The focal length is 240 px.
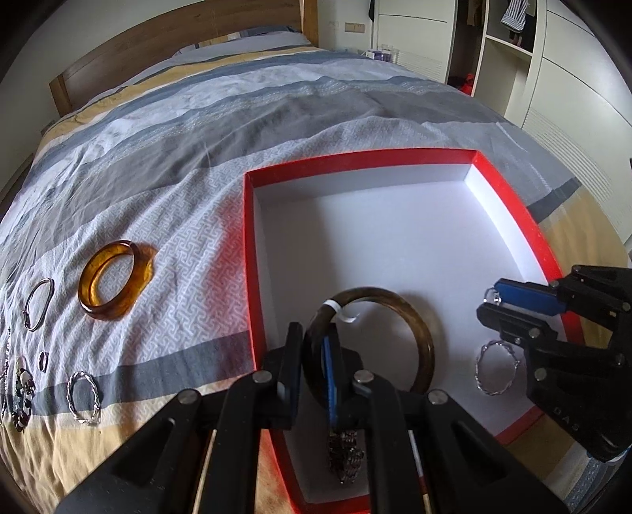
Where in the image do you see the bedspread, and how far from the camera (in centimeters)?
(178, 221), 18.2 centimeters

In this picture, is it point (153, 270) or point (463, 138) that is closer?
point (153, 270)

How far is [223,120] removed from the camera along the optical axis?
29.0cm

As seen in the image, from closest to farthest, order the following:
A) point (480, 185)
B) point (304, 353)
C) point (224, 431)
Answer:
point (224, 431) < point (304, 353) < point (480, 185)

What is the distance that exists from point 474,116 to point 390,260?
40.5 centimetres

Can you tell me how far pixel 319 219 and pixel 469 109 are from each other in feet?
1.465

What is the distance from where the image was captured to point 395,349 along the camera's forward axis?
0.125 metres

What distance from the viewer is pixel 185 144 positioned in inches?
10.22

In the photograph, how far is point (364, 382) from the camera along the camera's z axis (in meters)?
0.073

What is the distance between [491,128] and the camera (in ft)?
0.947

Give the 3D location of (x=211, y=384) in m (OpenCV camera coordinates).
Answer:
(-0.054, 0.062, 0.110)

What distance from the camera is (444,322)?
0.131 m

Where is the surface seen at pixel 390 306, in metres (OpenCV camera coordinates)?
(0.043, 0.022, 0.129)

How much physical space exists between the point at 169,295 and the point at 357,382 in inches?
5.14

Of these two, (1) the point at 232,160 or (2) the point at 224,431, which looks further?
(1) the point at 232,160

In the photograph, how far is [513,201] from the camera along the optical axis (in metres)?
0.142

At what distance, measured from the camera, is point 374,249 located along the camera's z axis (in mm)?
158

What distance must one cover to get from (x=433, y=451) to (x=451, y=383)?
0.271ft
